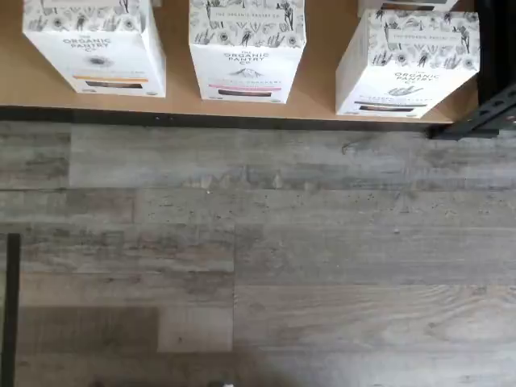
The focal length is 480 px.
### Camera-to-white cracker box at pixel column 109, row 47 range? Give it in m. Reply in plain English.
The white cracker box at pixel column 109, row 47 appears at a camera distance of 0.529 m.

